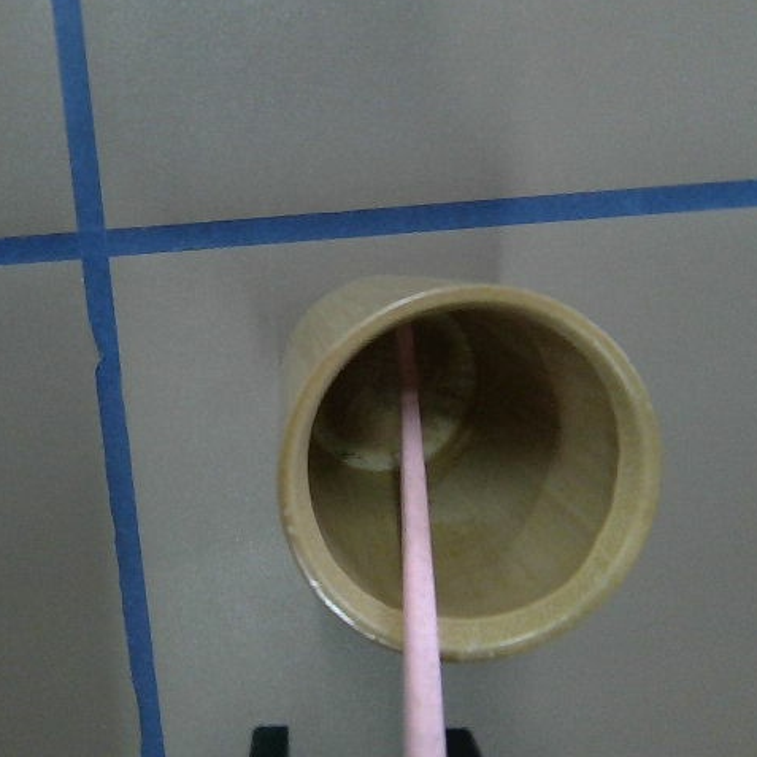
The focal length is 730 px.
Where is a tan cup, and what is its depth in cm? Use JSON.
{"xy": [535, 499], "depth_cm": 20.5}
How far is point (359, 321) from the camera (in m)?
0.161
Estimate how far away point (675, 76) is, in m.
0.272
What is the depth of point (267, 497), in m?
0.292
